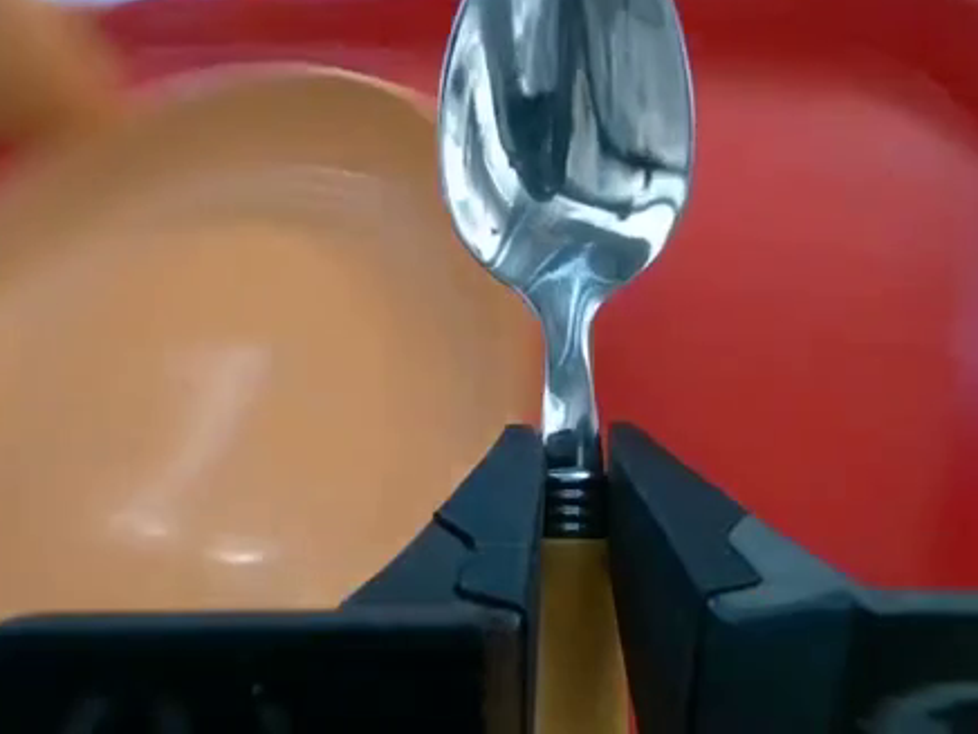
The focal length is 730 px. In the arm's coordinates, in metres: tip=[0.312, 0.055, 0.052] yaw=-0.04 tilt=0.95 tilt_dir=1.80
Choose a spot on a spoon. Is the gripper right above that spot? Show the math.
Spoon: at (566, 106)
Where the gripper would land: (570, 457)
Gap right in the picture ≈ 0.009 m
Gap up in the picture ≈ 0.042 m
Picture right, in the arm's axes = (cos(yaw), sin(yaw)) = (cos(-0.04), sin(-0.04)) = (0.999, -0.040)
Picture up, in the arm's axes = (-sin(yaw), cos(yaw)) = (0.040, 0.999)
Move = gap right * picture right + gap up * picture up = 0.009 * (0.999, -0.040) + 0.042 * (0.040, 0.999) = (0.011, 0.042) m
New position = tip + move = (0.312, 0.055) + (0.011, 0.042) = (0.323, 0.097) m
Length of the move = sqrt(0.011^2 + 0.042^2) = 0.043 m
Lined up (within 0.02 m)? 0.043 >= 0.02, so no
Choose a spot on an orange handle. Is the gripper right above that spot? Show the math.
Orange handle: at (579, 640)
Where the gripper would land: (570, 457)
Gap right in the picture ≈ 0.002 m
Gap up in the picture ≈ -0.027 m
Picture right, in the arm's axes = (cos(yaw), sin(yaw)) = (cos(-0.04), sin(-0.04)) = (0.999, -0.040)
Picture up, in the arm's axes = (-sin(yaw), cos(yaw)) = (0.040, 0.999)
Move = gap right * picture right + gap up * picture up = 0.002 * (0.999, -0.040) + (-0.027) * (0.040, 0.999) = (0.001, -0.027) m
New position = tip + move = (0.312, 0.055) + (0.001, -0.027) = (0.313, 0.028) m
Length of the move = sqrt(0.001^2 + (-0.027)^2) = 0.027 m
Lined up (within 0.02 m)? 0.027 >= 0.02, so no
